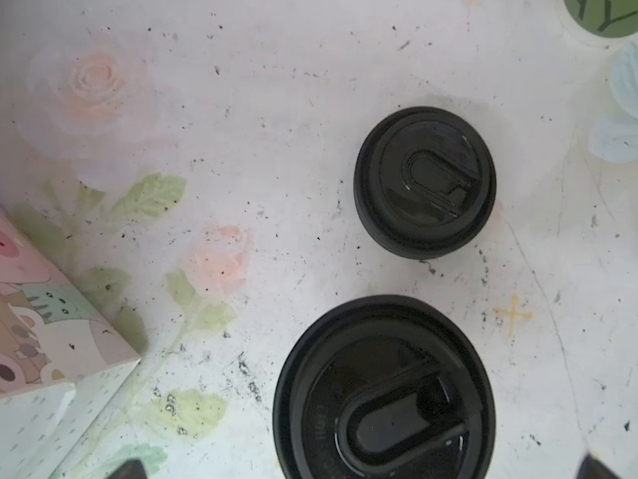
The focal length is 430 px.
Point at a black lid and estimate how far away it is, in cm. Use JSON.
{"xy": [382, 397], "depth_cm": 15.9}
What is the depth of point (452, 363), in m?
0.16
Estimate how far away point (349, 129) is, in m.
0.30
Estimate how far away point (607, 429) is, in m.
0.27
